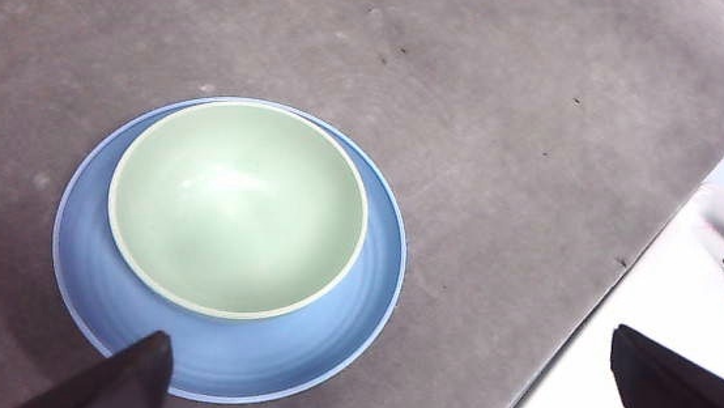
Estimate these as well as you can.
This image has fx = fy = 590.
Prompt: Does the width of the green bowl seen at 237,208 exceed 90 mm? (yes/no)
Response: Yes.

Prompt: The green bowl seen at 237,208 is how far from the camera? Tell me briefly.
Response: 381 mm or so.

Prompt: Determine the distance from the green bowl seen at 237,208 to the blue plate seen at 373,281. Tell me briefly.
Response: Approximately 99 mm.

